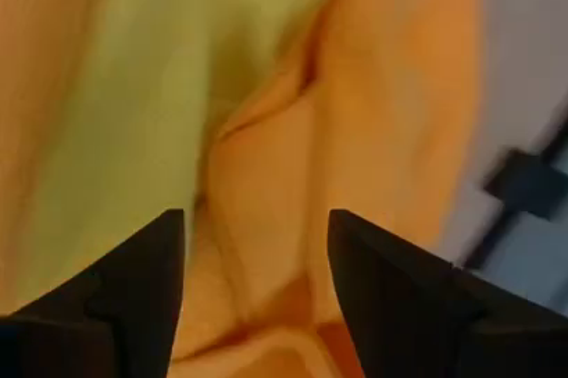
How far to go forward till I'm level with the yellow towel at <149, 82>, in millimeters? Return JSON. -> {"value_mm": 30}
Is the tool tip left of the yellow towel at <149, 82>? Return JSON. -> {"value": false}
